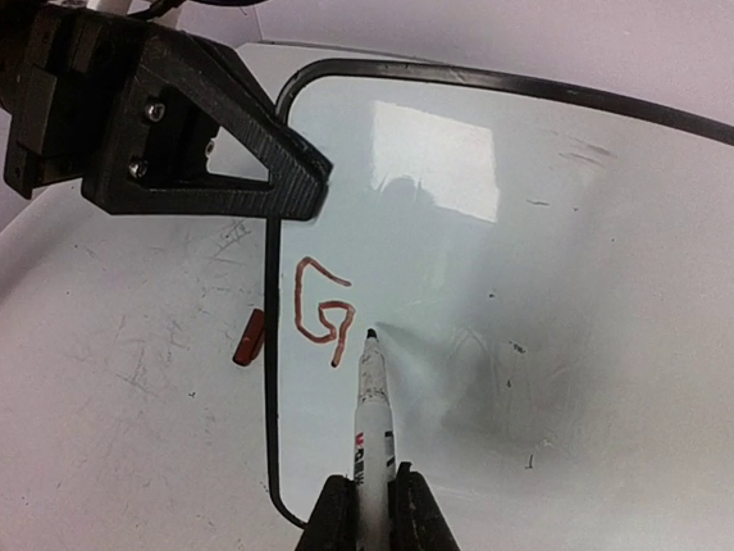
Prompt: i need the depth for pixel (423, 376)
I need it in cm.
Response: The depth is 14.9 centimeters.

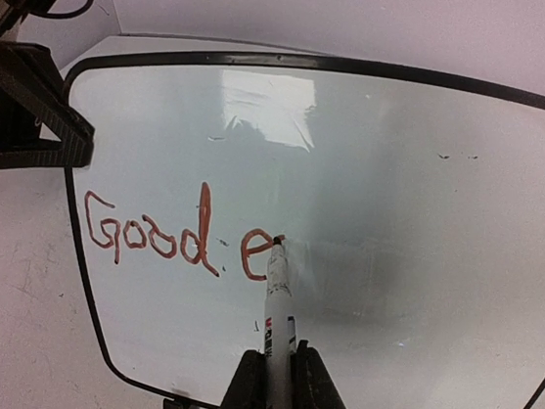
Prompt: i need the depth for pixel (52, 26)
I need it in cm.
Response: The depth is 56.3 centimeters.

